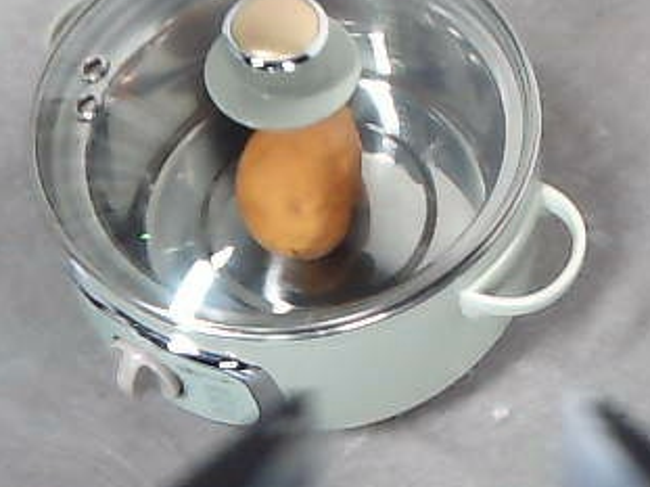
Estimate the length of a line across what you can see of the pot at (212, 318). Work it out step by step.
Physical size ≈ 22.9 cm
Edge pixels: (67, 258), (536, 91)
Size in pixels = √((536 - 67)² + (258 - 91)²) = 498 px
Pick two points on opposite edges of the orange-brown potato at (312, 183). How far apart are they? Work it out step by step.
Physical size ≈ 6.3 cm
Edge pixels: (237, 183), (360, 183)
Size in pixels = 360 - 237 = 123 px
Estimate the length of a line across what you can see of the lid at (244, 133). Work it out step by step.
Physical size ≈ 23.9 cm
Edge pixels: (37, 149), (537, 111)
Size in pixels = √((537 - 37)² + (149 - 111)²) = 501 px
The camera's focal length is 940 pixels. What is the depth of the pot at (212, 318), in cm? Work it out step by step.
Depth = focal length · physical size / size in pixels = 940 · 22.9 / 498 = 43.2 cm
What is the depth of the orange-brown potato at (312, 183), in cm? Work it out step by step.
Depth = focal length · physical size / size in pixels = 940 · 6.3 / 123 = 48.1 cm
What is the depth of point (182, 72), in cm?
51.7
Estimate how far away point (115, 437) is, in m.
0.52
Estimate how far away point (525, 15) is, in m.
0.67
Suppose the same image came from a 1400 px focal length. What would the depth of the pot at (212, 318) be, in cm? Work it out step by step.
Depth = focal length · physical size / size in pixels = 1400 · 22.9 / 498 = 64.4 cm
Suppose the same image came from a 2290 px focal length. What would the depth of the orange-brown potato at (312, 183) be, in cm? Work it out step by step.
Depth = focal length · physical size / size in pixels = 2290 · 6.3 / 123 = 117.3 cm
